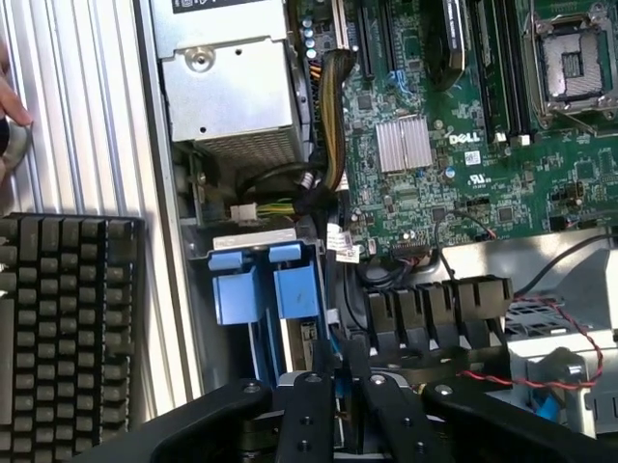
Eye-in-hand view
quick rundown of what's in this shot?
An opened desktop computer with a green Dell motherboard, a power supply, bundled cables and blue drive-bay parts, with a dark keyboard and part of a hand at the left and black gripper parts at the bottom.
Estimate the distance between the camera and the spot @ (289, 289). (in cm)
20 cm.
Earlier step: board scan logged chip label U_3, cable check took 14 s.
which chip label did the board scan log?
The board scan logged chip label U_3.
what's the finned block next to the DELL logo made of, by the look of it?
It looks like bare silvery metal, probably aluminium.
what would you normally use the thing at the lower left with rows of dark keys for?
It's a keyboard, used for typing into a computer.
